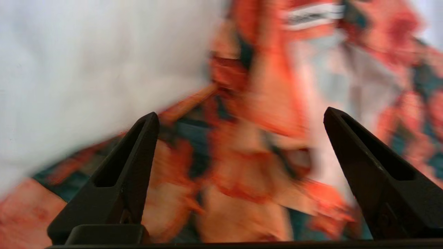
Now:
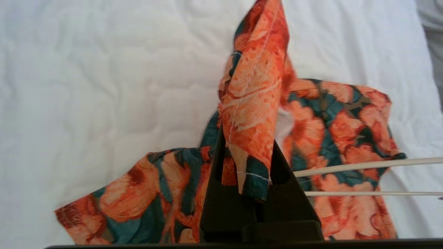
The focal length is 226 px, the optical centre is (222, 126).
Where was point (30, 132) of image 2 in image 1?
out of view
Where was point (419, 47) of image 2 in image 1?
out of view
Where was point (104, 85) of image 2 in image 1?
out of view
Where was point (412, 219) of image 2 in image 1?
out of view
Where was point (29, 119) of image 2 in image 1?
out of view
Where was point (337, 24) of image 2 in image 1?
out of view
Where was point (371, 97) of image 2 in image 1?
out of view
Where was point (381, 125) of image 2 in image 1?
out of view
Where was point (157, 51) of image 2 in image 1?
out of view
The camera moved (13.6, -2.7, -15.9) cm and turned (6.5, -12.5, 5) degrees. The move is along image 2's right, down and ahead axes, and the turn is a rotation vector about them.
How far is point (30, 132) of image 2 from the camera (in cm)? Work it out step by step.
In image 1: out of view, so can't triangulate
Estimated depth: about 28.7 cm
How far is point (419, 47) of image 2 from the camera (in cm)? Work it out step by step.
In image 1: out of view, so can't triangulate
Estimated depth: about 50.5 cm
